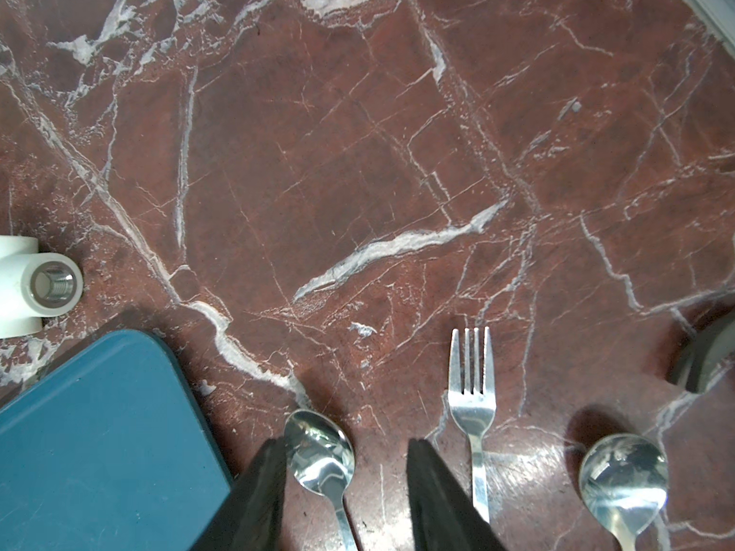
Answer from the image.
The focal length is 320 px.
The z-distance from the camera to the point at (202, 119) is 20 centimetres.
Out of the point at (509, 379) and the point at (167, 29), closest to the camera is the point at (509, 379).
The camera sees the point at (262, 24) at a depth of 20 centimetres.
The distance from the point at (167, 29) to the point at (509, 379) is 30 centimetres.
